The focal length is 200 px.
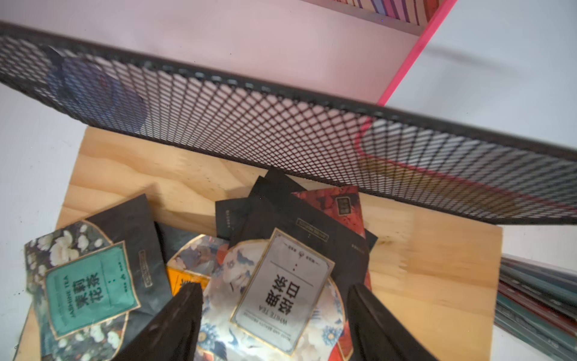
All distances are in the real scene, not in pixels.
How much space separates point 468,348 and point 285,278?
5.09 inches

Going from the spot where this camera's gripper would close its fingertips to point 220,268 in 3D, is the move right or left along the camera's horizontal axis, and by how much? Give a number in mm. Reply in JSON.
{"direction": "left", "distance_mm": 35}

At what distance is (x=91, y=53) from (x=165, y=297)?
11.7 centimetres

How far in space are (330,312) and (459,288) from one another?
93 mm

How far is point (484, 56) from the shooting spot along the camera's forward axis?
5.69 inches

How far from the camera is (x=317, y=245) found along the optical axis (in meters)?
0.114

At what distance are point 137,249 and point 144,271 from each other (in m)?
0.013

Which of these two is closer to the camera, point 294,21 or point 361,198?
point 361,198

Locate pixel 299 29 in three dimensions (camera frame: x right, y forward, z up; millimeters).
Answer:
(31, 329, 228)

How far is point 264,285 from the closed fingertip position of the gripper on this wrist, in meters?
0.015

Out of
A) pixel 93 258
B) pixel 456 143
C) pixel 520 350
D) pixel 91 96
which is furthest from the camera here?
pixel 520 350

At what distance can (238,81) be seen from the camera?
0.058m

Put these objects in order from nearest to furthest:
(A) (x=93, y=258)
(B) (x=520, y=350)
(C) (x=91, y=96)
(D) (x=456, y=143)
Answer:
(D) (x=456, y=143)
(C) (x=91, y=96)
(A) (x=93, y=258)
(B) (x=520, y=350)

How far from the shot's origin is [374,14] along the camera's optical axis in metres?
0.330

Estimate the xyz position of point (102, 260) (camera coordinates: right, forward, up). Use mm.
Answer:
(-111, 125, -46)

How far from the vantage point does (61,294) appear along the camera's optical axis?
0.124 m

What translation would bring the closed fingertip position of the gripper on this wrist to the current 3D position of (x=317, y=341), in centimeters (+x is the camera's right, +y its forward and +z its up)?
(1.9, 1.3, -3.0)

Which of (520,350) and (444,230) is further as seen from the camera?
(520,350)

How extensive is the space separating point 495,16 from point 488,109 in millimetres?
77

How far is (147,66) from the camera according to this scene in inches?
2.42

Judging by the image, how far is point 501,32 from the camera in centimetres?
13.3

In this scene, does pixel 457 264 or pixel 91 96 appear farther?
pixel 457 264

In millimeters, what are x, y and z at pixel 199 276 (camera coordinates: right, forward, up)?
(-48, 120, -53)

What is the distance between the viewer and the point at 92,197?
132 millimetres

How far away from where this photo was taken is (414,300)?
0.427ft

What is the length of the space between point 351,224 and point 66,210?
0.182 meters

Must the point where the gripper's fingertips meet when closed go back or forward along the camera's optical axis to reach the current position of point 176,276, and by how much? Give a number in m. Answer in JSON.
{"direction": "forward", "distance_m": 0.027}
